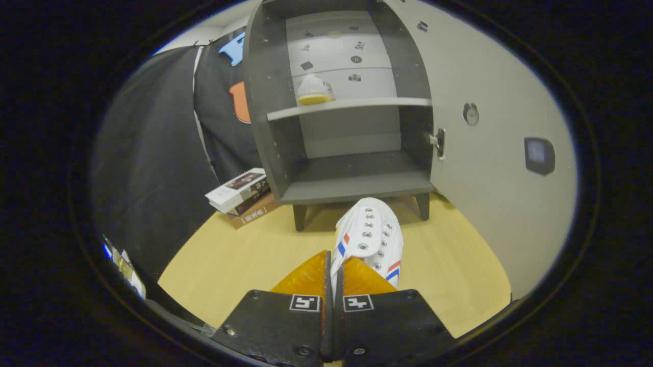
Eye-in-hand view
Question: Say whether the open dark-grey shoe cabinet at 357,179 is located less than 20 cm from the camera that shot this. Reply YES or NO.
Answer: NO

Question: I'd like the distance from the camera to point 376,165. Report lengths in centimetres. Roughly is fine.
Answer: 46

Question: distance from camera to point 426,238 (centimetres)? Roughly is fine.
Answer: 33

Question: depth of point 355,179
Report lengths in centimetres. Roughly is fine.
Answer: 40

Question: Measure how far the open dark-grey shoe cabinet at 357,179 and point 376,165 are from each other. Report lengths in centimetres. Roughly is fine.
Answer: 10

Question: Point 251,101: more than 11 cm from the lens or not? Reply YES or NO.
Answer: YES

